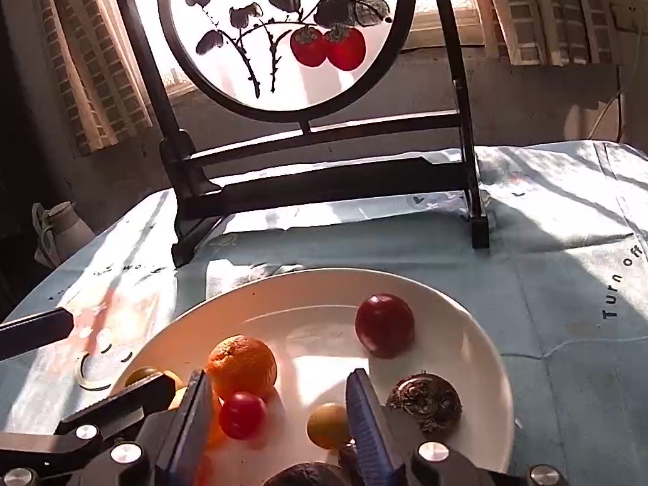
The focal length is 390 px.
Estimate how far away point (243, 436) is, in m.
0.21
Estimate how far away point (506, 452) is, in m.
0.14
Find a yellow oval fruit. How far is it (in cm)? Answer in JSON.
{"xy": [327, 423], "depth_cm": 18.8}
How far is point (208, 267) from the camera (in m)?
0.42
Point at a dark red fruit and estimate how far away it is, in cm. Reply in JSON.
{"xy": [382, 324], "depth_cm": 23.8}
